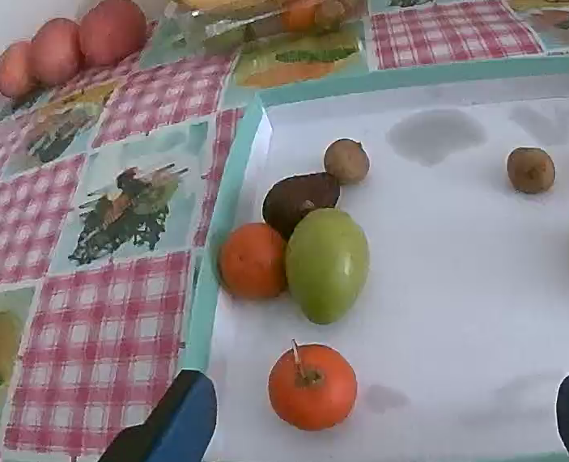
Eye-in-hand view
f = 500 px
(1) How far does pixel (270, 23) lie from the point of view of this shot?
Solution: Approx. 0.423 m.
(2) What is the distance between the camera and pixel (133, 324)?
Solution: Approx. 0.271 m.
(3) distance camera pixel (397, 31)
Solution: Approx. 0.373 m.
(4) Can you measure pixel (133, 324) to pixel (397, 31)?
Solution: Approx. 0.294 m.
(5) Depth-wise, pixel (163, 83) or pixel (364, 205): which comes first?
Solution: Pixel (364, 205).
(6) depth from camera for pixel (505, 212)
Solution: Approx. 0.236 m.
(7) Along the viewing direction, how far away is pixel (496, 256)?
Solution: Approx. 0.223 m.
